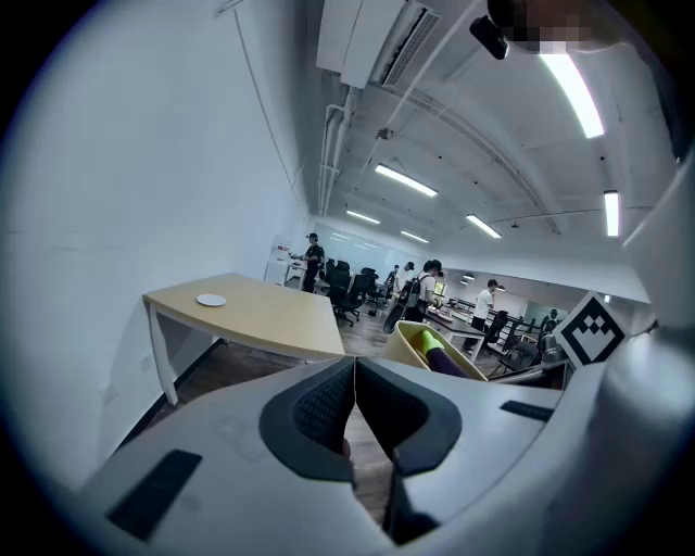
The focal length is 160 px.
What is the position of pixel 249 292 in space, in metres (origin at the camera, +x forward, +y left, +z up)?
(1.013, 0.682, -0.106)

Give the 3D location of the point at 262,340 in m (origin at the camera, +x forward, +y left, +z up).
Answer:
(0.569, 0.338, -0.246)

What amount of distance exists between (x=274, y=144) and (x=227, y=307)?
5.238ft

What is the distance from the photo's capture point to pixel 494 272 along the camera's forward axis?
13.679 feet

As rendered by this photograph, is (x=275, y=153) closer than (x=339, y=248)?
Yes

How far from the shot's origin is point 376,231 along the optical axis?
500.3 centimetres

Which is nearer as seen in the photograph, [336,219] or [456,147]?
[456,147]

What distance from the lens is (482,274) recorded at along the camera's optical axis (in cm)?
455.9

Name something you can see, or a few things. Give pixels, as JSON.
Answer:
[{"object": "tray", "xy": [418, 346]}]

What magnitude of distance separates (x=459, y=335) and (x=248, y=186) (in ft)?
8.667

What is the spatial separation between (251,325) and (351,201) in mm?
4980

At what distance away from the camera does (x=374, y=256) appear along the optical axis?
4996 millimetres

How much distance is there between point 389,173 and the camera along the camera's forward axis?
7.547 ft

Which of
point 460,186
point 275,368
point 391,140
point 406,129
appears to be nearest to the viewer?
point 275,368

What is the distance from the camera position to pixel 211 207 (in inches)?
32.44

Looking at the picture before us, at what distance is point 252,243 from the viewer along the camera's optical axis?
167.0 centimetres

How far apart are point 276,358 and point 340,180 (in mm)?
4699

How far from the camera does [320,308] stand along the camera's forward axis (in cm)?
117.0
